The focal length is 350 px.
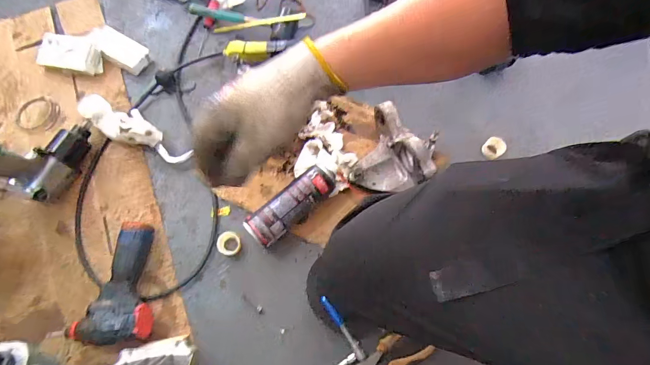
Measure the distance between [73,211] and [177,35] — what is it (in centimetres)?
46.4

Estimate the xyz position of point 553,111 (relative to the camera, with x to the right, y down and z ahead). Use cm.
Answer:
(47.9, -15.0, 72.8)

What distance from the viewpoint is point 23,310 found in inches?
23.65

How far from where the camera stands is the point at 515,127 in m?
0.764

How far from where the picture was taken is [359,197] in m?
0.695

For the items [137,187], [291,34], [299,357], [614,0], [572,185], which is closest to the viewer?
[614,0]

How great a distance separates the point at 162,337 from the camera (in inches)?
23.76

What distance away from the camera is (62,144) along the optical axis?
0.687 m

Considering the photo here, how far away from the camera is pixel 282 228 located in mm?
622

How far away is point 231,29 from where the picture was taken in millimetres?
831

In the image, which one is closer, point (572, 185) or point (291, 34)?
point (572, 185)

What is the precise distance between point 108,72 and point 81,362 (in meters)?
0.591

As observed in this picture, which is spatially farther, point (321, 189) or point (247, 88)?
point (321, 189)

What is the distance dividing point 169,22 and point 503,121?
2.689ft

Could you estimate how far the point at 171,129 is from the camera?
2.476ft

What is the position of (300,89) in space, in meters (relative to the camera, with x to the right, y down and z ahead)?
(-0.022, -0.085, 0.316)

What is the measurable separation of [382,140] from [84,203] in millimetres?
606

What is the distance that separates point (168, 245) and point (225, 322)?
17.9 centimetres

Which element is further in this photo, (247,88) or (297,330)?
(297,330)

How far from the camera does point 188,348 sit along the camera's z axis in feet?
1.773

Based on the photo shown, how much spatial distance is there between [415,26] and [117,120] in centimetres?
64.3

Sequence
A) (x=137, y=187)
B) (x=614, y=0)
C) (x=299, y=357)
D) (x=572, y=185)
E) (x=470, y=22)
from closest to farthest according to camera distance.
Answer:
(x=614, y=0), (x=470, y=22), (x=572, y=185), (x=299, y=357), (x=137, y=187)

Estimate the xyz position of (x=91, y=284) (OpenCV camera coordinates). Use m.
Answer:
(-0.425, 0.186, 0.633)
